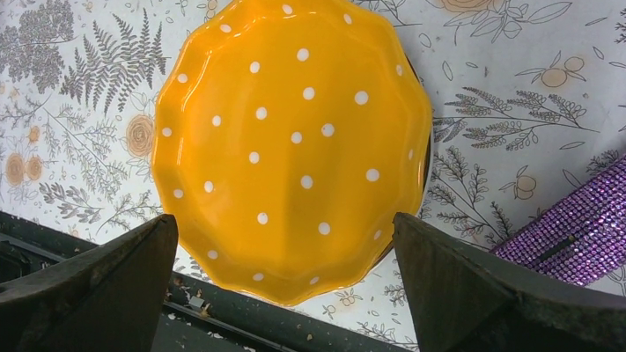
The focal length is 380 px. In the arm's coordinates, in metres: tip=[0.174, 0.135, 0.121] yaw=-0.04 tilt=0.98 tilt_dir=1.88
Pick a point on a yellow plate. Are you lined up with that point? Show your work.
Yellow plate: at (294, 106)
Spot straight below the gripper: (352, 208)
Offset right in the image ≈ -0.038 m
Offset up in the image ≈ 0.064 m
Image right, in the arm's axes = (cos(yaw), sin(yaw)) = (cos(-0.04), sin(-0.04)) = (0.999, -0.040)
Image up, in the arm's axes = (-sin(yaw), cos(yaw)) = (0.040, 0.999)
Move = offset right × image right + offset up × image up = -0.038 × (0.999, -0.040) + 0.064 × (0.040, 0.999) = (-0.035, 0.065) m
Target = tip + move = (0.174, 0.135) + (-0.035, 0.065) = (0.139, 0.200) m
Distance to move = √((-0.035)² + 0.065²) = 0.074 m
Lined up (within 0.02 m)? 0.074 ≥ 0.02, so no
